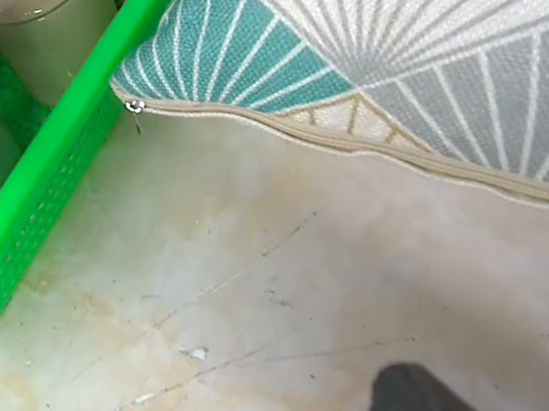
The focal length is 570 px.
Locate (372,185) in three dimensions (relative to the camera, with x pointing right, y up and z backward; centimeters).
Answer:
(4.7, 1.2, -33.2)

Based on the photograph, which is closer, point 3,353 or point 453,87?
point 453,87

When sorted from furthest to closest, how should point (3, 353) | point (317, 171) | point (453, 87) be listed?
point (317, 171)
point (3, 353)
point (453, 87)

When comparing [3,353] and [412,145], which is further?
[3,353]

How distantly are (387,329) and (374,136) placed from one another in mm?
99

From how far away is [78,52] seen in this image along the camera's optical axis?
0.308 m

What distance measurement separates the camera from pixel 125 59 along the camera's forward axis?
245 mm

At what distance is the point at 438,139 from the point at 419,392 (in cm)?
15.0

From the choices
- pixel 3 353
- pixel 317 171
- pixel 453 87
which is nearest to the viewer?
pixel 453 87

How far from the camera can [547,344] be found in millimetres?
304

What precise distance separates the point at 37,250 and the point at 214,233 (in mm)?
99

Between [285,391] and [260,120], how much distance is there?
119 mm

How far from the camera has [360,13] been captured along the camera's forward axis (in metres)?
0.218

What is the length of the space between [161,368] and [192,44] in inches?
5.92

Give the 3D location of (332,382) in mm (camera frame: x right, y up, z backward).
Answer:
(21, -71, -295)

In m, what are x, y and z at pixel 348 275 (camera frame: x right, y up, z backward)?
(0.031, -0.029, -0.313)

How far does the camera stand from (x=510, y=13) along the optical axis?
8.28 inches

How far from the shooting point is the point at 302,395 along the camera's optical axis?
11.49 inches

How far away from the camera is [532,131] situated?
8.82 inches

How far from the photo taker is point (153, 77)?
9.43 inches

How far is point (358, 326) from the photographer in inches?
11.99

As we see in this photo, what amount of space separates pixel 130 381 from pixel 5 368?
2.66 inches
